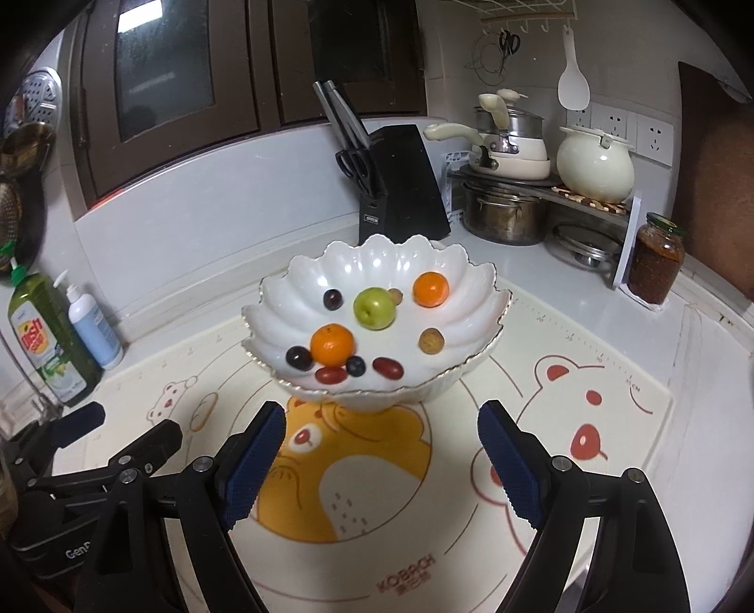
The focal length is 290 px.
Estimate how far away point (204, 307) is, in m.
0.447
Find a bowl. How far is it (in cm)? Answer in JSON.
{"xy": [289, 311], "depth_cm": 35.6}
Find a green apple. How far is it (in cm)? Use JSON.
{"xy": [372, 305], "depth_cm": 31.9}
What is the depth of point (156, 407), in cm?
27.5
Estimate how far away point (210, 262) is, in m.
0.438
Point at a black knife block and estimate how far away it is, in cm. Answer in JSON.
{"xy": [406, 207], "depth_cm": 46.9}
